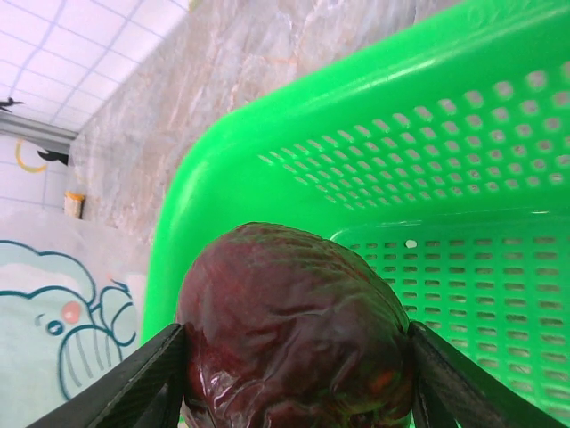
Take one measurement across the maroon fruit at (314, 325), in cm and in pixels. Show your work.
Real size: about 5.7 cm
Edge pixels: (184, 325), (408, 325)
Apparent size = 408 - 184 = 224 px
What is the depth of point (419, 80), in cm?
9.6
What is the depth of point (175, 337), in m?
0.084
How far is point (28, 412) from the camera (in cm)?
18.4
